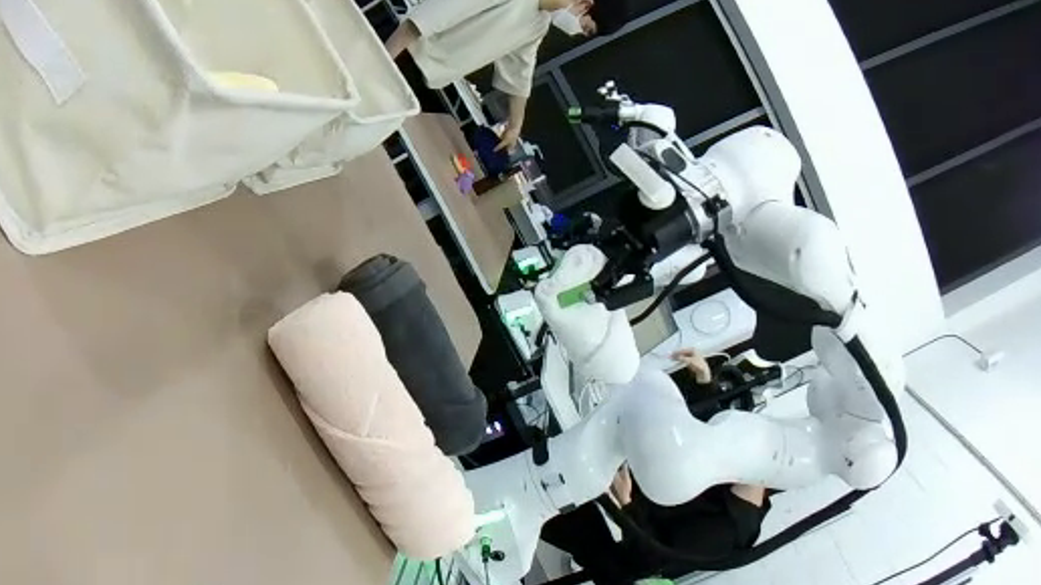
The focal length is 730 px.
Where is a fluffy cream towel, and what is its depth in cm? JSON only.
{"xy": [358, 402], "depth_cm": 51.7}
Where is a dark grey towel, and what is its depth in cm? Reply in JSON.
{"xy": [384, 281], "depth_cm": 65.7}
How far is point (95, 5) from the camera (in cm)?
27.6
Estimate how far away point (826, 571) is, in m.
2.914
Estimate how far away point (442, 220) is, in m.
2.025
